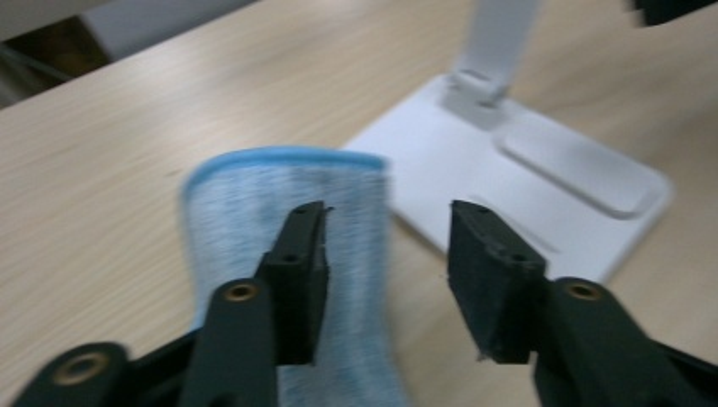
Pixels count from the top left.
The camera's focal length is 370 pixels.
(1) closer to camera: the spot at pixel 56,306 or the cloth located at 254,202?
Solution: cloth located at 254,202
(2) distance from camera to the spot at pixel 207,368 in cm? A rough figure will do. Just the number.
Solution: 5
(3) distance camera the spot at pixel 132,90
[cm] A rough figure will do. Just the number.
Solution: 35
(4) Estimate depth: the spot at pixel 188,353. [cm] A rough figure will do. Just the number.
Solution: 7
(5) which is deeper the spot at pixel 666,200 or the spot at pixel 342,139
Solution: spot at pixel 342,139
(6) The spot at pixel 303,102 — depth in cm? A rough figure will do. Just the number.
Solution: 31
